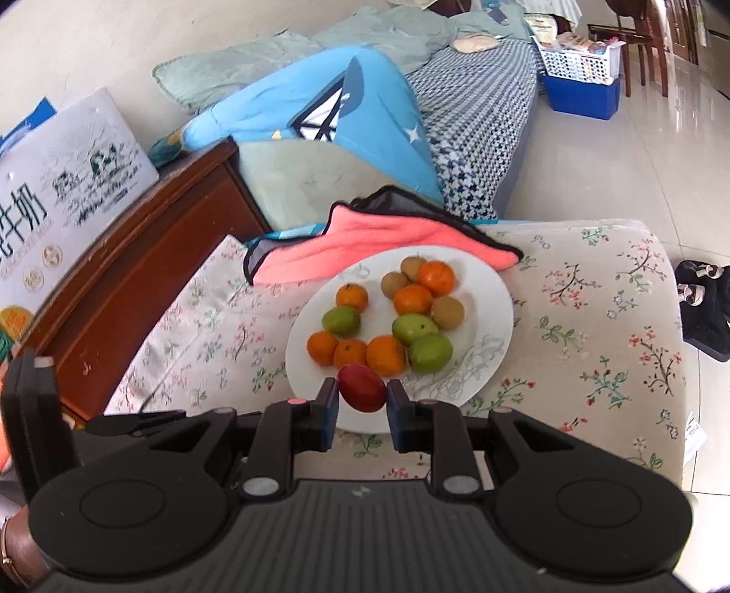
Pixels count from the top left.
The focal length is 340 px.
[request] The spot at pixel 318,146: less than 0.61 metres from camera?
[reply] Yep
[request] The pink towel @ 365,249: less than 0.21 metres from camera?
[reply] Nope
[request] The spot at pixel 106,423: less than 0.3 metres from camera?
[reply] Yep
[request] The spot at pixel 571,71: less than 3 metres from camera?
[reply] Yep
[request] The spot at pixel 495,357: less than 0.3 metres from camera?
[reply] Yep
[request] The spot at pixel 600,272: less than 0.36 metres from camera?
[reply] Yep
